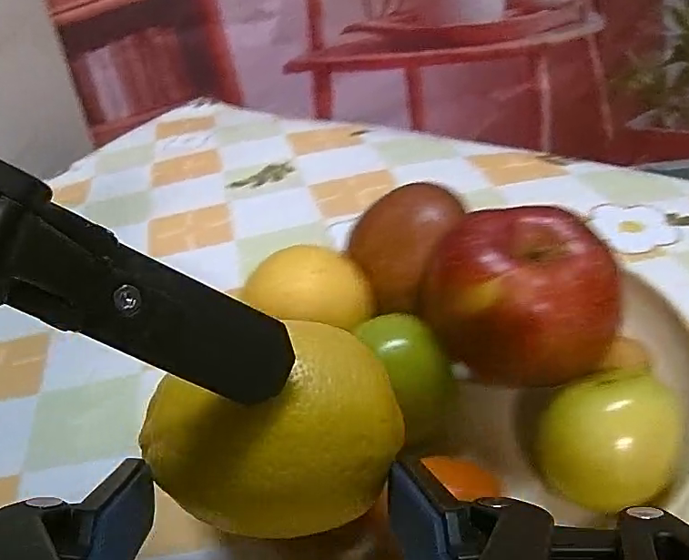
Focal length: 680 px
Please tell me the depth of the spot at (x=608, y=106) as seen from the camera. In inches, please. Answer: 37.3 in.
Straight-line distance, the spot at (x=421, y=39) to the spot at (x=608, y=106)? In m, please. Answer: 0.311 m.
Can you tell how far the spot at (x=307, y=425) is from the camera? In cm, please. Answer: 13.0 cm.
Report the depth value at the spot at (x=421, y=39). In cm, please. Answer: 86.3 cm.
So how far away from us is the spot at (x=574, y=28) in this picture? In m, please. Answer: 0.879 m.
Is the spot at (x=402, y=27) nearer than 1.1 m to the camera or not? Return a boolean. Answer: True
